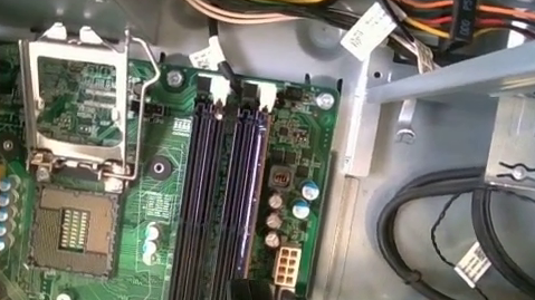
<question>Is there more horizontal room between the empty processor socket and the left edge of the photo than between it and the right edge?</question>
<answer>no</answer>
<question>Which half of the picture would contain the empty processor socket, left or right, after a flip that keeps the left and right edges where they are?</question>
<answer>left</answer>
